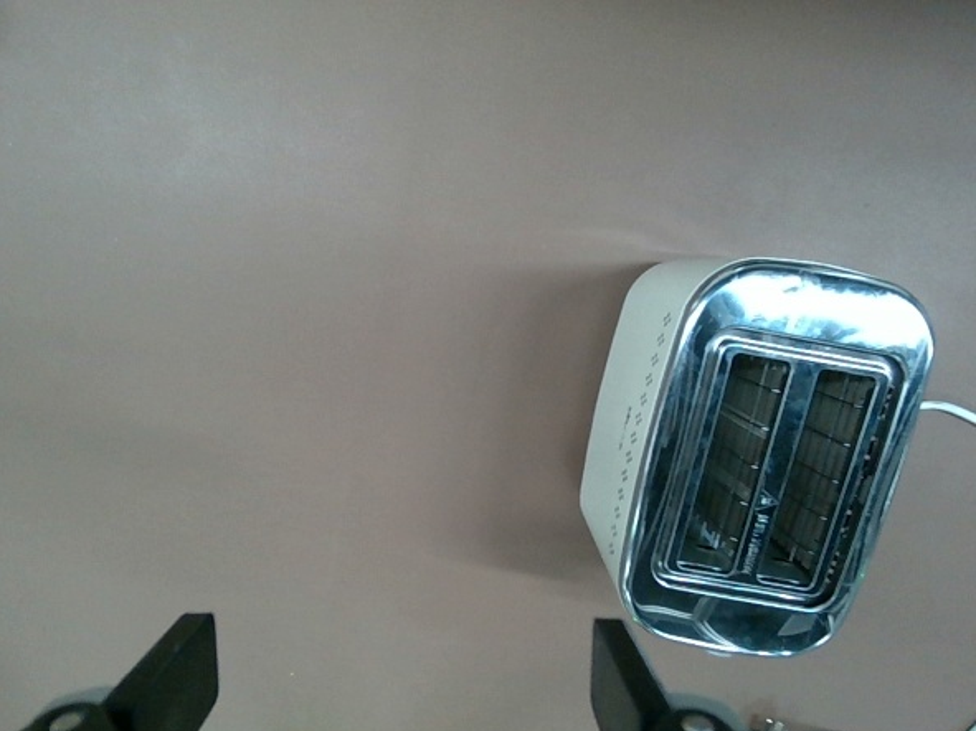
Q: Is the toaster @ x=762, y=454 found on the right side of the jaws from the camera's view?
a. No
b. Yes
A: b
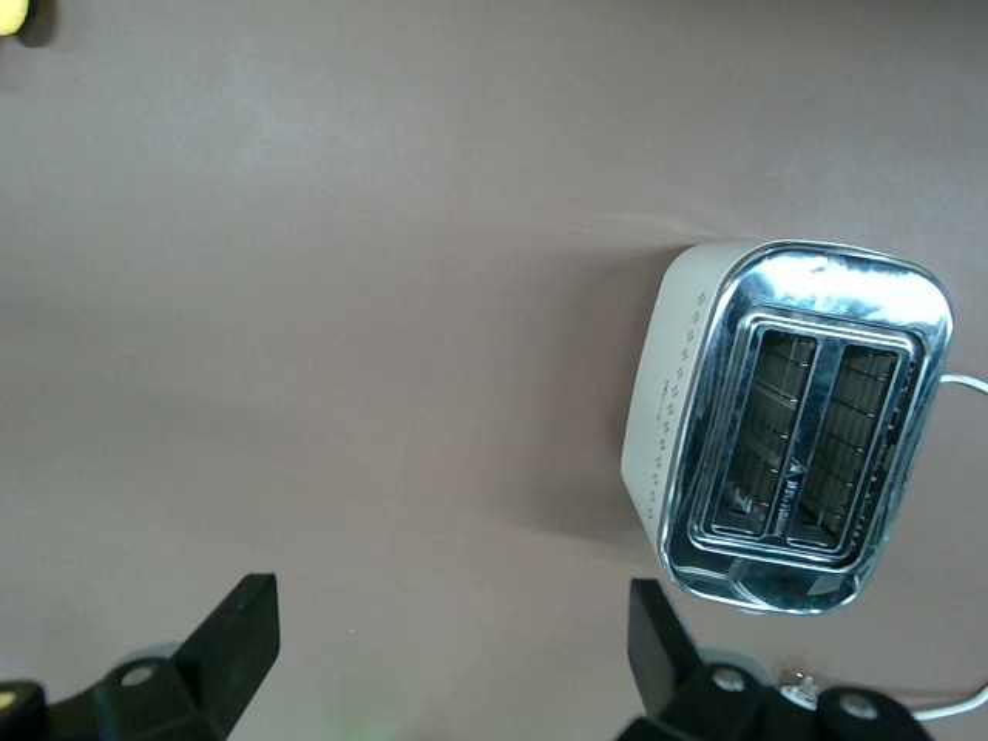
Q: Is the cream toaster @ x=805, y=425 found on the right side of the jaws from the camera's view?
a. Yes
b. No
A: a
